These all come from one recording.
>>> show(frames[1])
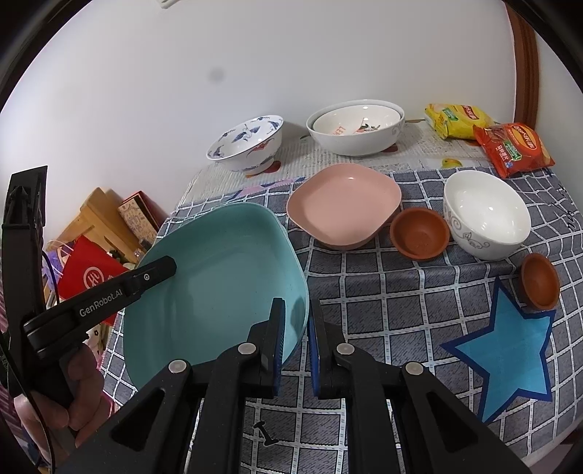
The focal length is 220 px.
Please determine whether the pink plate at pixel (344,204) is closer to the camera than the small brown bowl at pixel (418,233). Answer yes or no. no
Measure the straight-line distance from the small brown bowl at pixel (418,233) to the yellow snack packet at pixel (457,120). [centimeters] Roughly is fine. 30 centimetres
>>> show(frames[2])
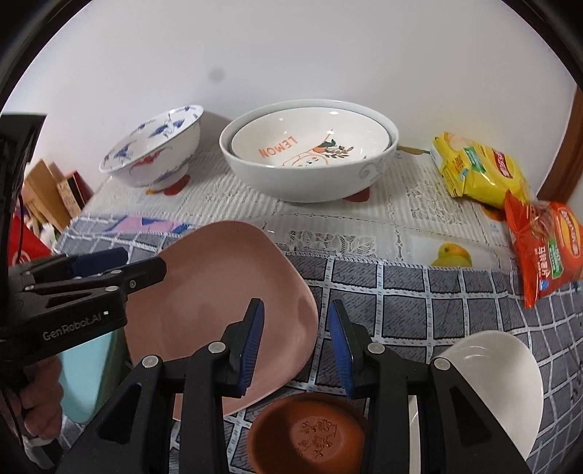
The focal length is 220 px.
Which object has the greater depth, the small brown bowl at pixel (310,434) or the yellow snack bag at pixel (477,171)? the yellow snack bag
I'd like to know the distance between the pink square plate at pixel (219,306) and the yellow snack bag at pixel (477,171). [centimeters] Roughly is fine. 31 centimetres
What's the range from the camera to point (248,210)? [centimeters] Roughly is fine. 24 centimetres
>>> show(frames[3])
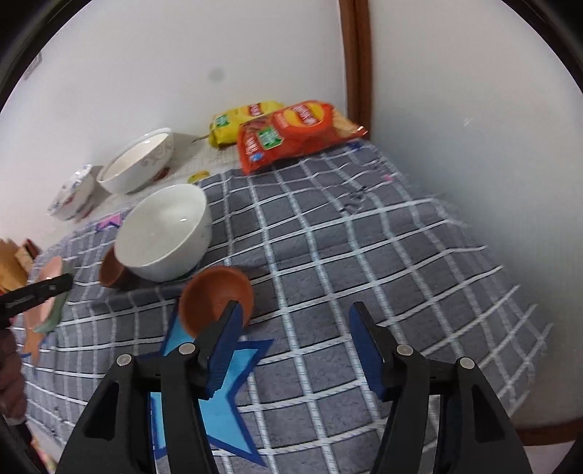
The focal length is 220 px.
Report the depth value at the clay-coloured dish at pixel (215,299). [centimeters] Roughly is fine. 20 centimetres
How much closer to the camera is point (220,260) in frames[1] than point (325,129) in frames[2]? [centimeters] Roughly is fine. 10 centimetres
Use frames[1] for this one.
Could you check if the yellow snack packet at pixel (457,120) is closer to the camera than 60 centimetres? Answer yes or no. yes
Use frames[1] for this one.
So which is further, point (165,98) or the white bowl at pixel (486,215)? point (165,98)
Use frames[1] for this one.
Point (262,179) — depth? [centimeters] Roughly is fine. 44 centimetres
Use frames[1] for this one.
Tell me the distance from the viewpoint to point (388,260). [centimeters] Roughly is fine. 25 centimetres
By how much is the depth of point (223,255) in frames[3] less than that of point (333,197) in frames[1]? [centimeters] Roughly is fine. 9 centimetres
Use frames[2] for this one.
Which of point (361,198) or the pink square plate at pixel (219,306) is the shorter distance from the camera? the pink square plate at pixel (219,306)
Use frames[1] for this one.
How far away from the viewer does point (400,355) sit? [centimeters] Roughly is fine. 18 centimetres
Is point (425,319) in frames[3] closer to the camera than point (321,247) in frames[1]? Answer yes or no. yes
